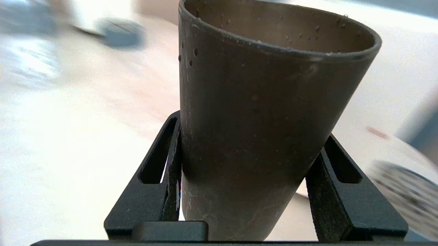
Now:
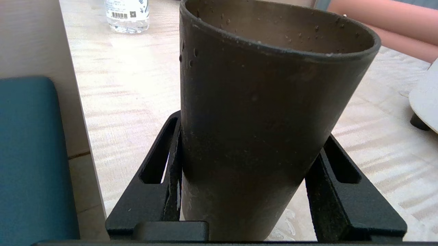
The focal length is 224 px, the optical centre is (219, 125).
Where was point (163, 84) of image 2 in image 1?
[57, 139]
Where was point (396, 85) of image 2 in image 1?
hidden
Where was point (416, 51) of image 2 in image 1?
hidden
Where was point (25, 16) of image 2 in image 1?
out of view
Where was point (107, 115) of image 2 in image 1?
[3, 176]
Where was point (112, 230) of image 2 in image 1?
on the gripper
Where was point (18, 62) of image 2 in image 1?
out of view
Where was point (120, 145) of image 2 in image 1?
[11, 200]
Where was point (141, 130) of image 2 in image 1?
[31, 185]
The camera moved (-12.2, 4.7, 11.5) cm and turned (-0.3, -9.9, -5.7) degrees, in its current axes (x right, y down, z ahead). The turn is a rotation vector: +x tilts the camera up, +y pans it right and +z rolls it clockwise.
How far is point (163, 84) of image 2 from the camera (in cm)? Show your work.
Same point in image 1: (57, 139)
Lens distortion: small
Corrected for the turn = (57, 139) rotated by (0.3, 9.9, 5.7) degrees = (109, 124)
Disparity in x = 109 - 163 = -54 px
Pixels from centre = 109 - 219 = -110 px
Depth = (focal length * move right - pixels from centre * move ahead) / disparity = (224 * (-12.2) - (-110) * 11.5) / (-54) = (-2732.8 - (-1265)) / (-54) = -1467.8 / (-54) = 27.2 cm
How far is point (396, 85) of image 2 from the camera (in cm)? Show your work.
Same point in image 1: hidden, so can't triangulate
Depth by eye: about 35.2 cm
